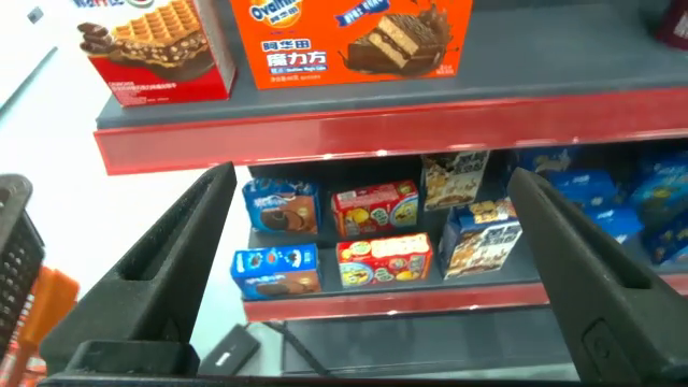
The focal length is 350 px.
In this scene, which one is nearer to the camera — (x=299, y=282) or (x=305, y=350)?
(x=299, y=282)

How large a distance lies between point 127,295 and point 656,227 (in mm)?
846

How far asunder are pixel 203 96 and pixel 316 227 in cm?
39.9

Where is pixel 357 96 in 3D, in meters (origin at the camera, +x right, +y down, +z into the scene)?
(0.012, -0.086, 0.294)

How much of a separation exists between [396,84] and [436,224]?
41.1cm

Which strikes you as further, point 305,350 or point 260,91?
point 305,350

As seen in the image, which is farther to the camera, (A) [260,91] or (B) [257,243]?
(B) [257,243]

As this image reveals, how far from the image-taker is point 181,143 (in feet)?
0.98

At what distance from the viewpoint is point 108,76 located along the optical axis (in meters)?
0.28

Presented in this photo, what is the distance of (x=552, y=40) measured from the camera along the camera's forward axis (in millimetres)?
351

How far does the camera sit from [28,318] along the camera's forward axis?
0.33 m

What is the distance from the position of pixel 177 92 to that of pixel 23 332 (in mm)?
263

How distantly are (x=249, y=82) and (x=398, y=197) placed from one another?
359mm

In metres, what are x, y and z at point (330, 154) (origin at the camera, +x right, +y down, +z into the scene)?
(-0.010, -0.039, 0.304)

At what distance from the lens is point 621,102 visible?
0.29 meters

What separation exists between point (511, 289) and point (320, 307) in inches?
12.86

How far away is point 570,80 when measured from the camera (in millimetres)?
308

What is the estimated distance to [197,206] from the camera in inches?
3.97

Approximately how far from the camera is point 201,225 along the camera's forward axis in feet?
0.33

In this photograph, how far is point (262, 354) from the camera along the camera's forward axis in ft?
3.30

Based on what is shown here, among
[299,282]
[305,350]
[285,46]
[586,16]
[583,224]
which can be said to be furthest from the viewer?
[305,350]

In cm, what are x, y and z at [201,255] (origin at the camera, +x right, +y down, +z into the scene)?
(-4.0, 1.5, 10.0)

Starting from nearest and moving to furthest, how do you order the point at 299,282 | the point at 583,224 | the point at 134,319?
the point at 134,319
the point at 583,224
the point at 299,282
